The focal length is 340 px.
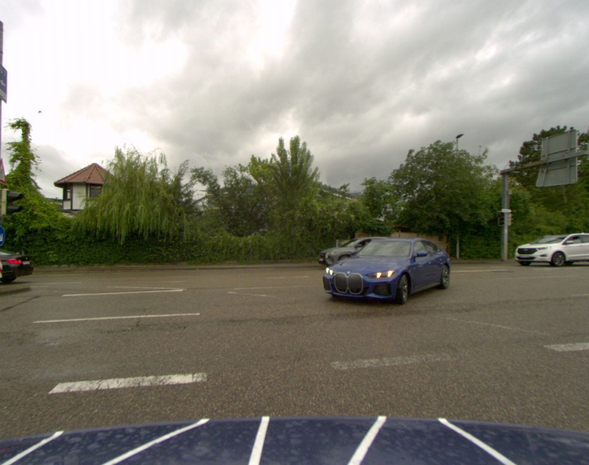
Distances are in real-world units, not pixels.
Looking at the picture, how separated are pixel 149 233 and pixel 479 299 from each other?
1843cm

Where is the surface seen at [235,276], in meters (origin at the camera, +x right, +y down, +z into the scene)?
(-2.63, 1.94, 14.71)

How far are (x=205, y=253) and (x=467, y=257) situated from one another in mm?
18260

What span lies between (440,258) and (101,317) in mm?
8574

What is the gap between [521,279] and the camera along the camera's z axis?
39.5 ft

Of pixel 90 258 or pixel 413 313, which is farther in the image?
pixel 90 258

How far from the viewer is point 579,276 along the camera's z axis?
41.7 ft

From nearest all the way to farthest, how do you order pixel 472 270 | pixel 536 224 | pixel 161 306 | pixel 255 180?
pixel 161 306
pixel 472 270
pixel 255 180
pixel 536 224

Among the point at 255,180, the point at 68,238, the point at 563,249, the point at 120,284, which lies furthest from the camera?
the point at 255,180

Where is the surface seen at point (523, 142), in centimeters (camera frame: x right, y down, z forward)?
(2701, -1061, 4402)

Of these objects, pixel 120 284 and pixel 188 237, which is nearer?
pixel 120 284

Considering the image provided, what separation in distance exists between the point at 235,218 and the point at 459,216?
15705mm

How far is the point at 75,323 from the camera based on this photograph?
6.44m

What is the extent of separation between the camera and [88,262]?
2064 centimetres

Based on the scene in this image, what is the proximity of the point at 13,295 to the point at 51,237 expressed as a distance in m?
12.6

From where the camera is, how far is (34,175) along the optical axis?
64.6 ft

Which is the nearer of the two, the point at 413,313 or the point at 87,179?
the point at 413,313

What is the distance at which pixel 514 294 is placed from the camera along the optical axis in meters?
9.29

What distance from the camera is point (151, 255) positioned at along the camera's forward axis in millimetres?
21314

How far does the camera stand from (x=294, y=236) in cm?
2169

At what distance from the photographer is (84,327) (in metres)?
6.05

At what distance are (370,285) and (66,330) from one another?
620cm

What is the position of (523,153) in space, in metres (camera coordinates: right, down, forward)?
(26.40, -9.14, 42.90)
